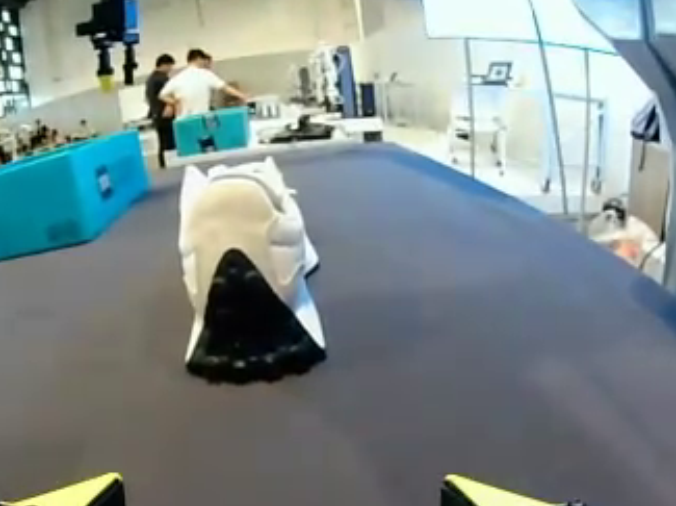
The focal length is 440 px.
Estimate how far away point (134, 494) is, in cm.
20.0
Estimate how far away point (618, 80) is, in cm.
227.9
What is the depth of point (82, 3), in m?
5.214
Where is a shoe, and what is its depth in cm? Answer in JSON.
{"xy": [244, 244], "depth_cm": 24.8}
